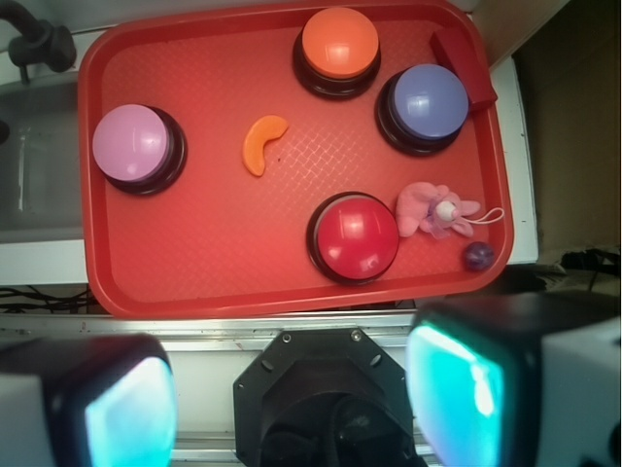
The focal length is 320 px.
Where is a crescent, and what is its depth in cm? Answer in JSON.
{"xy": [263, 142], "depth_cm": 31.0}
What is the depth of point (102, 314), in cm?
30.3
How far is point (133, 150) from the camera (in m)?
0.279
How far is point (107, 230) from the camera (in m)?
0.306
